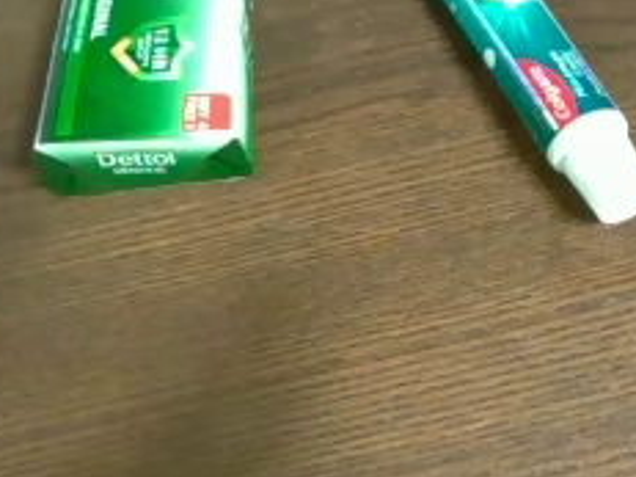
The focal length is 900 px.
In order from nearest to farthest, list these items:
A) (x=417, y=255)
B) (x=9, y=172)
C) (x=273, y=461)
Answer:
1. (x=273, y=461)
2. (x=417, y=255)
3. (x=9, y=172)

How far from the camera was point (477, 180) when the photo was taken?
0.810 feet

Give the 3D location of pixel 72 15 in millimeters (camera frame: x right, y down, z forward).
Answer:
(-71, -65, 252)

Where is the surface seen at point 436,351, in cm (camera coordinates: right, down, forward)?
(2.9, 2.7, 22.6)

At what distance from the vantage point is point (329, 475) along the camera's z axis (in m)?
0.214

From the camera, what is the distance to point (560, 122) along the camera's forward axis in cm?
23.1

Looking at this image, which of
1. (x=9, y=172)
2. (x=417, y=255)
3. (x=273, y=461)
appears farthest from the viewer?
(x=9, y=172)

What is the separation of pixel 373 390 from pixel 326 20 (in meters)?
0.120

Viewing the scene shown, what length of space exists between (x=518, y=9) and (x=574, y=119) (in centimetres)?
4.2

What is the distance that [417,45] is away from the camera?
0.270 metres

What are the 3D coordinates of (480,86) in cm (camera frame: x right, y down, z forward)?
(4.8, -4.5, 26.2)

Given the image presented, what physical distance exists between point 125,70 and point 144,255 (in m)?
0.051

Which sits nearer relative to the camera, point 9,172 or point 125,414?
point 125,414

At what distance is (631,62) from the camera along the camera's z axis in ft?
0.856

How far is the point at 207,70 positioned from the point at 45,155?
0.049 m

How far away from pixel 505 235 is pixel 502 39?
0.181ft

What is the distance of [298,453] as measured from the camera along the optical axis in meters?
0.217

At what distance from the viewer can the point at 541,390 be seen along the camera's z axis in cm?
21.9

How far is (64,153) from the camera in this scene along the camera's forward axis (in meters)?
0.235

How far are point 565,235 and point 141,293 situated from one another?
11.3cm

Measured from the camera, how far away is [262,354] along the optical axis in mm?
229

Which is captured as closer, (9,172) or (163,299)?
(163,299)

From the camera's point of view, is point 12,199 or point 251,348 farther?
point 12,199
